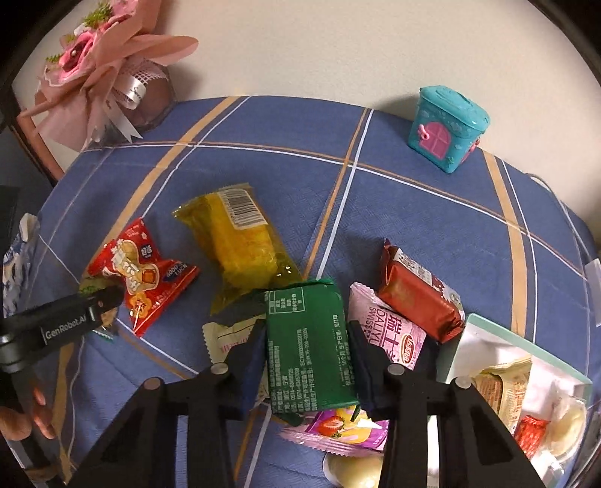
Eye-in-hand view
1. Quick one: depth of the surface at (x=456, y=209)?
around 19.6 cm
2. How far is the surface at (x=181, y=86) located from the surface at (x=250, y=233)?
around 41.6 cm
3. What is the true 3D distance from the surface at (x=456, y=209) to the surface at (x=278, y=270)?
around 19.1 cm
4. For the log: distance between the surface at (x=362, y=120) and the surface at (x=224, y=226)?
around 24.5 cm
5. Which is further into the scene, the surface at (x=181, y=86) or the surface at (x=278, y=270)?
the surface at (x=181, y=86)
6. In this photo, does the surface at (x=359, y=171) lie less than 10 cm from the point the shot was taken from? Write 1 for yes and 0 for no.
0
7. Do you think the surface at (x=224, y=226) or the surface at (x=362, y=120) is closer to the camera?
the surface at (x=224, y=226)
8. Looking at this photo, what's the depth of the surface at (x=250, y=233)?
around 14.7 cm
